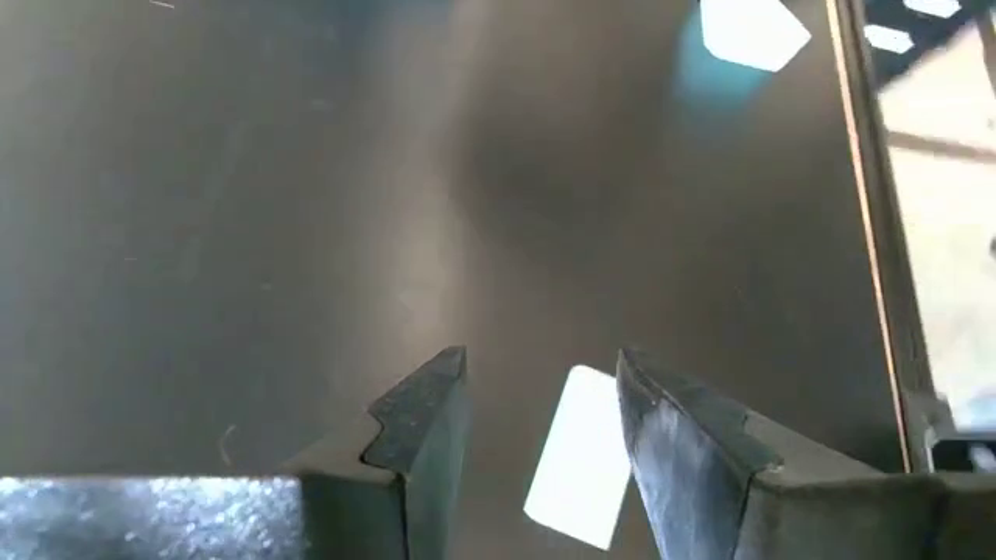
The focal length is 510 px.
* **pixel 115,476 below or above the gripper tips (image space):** below
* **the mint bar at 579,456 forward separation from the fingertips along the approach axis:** 7.1 centimetres
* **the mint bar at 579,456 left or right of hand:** right
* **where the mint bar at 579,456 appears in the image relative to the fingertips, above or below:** below
